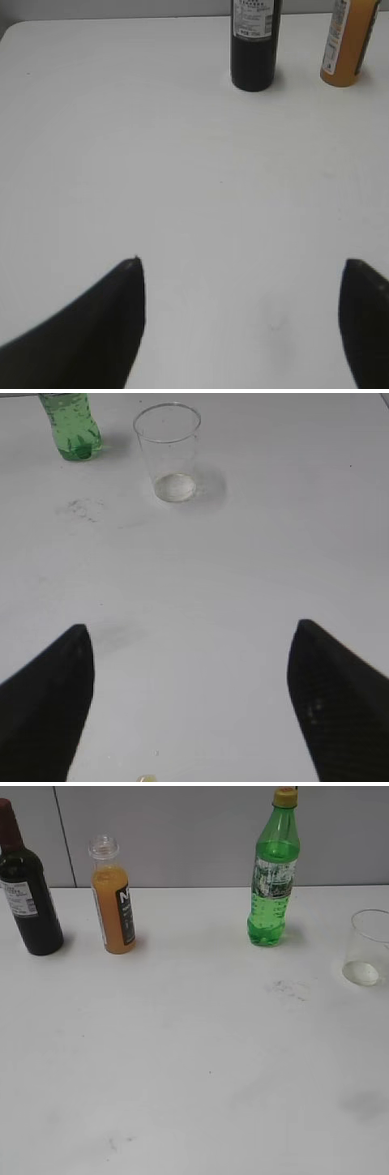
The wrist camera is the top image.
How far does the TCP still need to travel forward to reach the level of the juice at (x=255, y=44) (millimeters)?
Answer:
about 397mm
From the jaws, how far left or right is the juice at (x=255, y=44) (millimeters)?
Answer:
right 20mm
